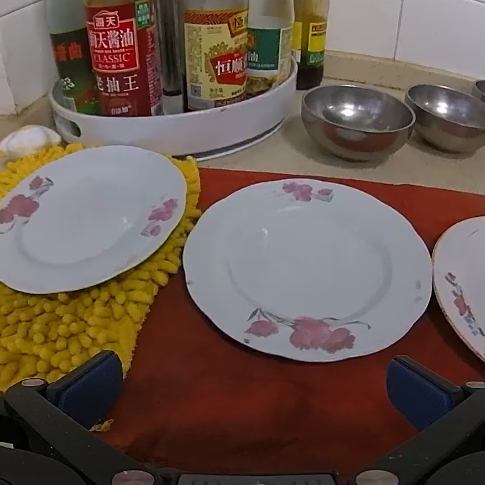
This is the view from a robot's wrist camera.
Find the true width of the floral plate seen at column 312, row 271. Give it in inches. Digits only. 6.9
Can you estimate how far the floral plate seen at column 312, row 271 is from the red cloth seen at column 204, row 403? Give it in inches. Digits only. 4.8
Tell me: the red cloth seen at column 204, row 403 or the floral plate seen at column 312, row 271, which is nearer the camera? red cloth
